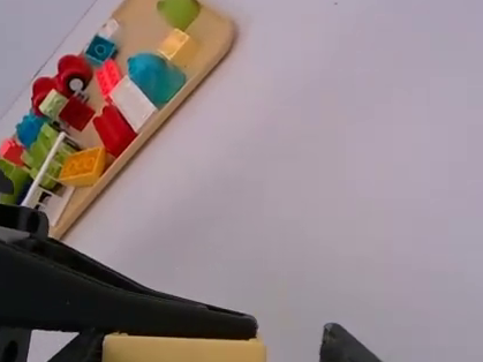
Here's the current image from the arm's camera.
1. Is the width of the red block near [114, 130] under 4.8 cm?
yes
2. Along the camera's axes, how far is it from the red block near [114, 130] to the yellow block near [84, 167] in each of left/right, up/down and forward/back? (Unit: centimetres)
3.2 to the left; 3.8 down; 0.2 forward
